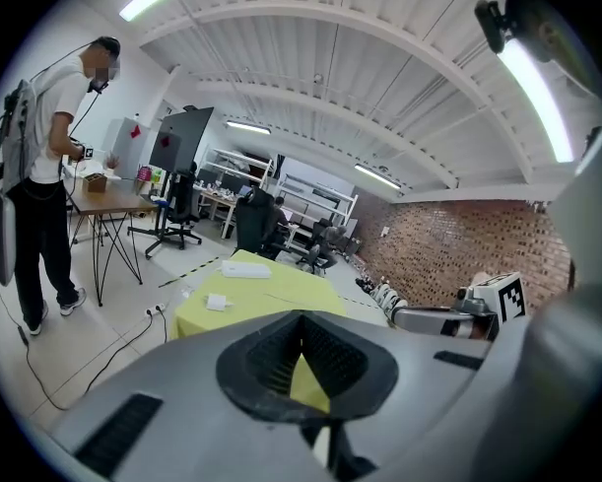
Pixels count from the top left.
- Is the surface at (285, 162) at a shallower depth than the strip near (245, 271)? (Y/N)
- N
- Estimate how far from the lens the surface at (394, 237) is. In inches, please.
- 138.2 in
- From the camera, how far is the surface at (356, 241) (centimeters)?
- 534.4 cm
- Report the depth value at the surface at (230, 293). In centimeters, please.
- 47.0 cm
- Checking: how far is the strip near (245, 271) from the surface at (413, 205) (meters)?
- 4.078 m
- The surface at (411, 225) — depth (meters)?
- 3.011 m
